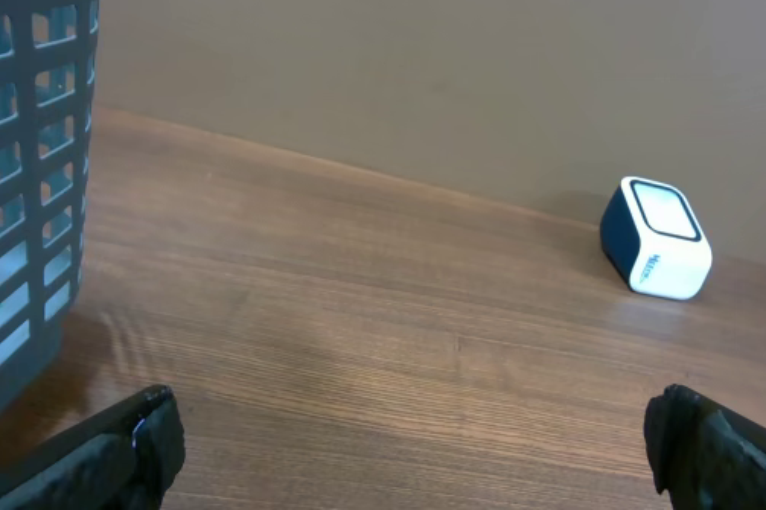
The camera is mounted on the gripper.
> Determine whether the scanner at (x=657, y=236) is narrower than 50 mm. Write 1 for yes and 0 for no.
0
